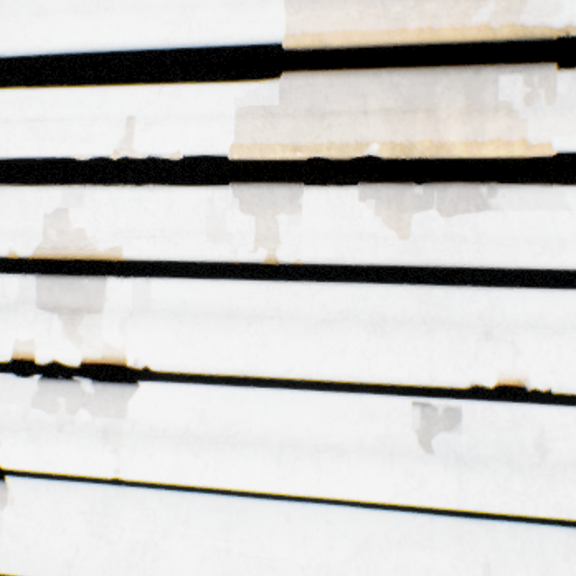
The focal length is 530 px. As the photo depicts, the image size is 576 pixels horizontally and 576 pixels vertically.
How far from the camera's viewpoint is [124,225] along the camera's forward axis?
115cm

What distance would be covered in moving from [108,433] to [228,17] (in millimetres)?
954

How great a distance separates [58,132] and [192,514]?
894mm

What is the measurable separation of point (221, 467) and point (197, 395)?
0.16 metres

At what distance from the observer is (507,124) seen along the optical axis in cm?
108

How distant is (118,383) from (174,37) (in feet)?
2.56

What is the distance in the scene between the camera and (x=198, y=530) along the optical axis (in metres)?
1.14

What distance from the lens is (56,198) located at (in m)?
1.16

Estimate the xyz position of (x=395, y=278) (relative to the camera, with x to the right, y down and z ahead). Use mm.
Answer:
(214, -25, 1102)

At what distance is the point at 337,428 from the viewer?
1.12 m

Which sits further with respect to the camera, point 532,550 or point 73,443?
point 73,443

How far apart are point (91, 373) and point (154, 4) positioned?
33.2 inches

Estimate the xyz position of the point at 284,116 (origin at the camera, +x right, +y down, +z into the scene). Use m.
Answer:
(-0.01, -0.37, 1.11)

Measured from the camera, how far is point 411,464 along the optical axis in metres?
1.11

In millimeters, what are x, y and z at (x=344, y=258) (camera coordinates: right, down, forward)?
(111, -66, 1110)

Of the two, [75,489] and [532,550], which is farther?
[75,489]

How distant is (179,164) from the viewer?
1.14 m

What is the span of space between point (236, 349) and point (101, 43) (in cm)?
76

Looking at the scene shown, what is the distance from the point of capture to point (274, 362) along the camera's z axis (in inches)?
44.3

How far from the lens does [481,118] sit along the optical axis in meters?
1.08
